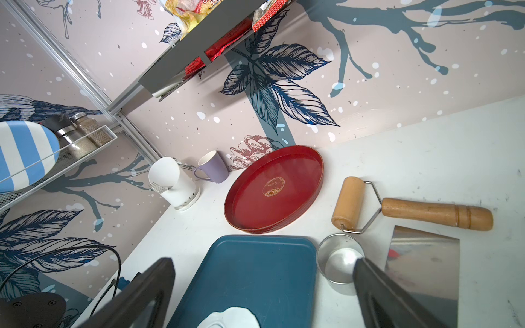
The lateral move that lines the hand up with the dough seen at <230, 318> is 56 mm left.
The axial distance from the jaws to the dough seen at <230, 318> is 101 mm.
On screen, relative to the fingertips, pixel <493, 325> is lower.
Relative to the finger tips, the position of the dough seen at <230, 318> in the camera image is lower.
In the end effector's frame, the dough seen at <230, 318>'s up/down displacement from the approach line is 262 mm down.
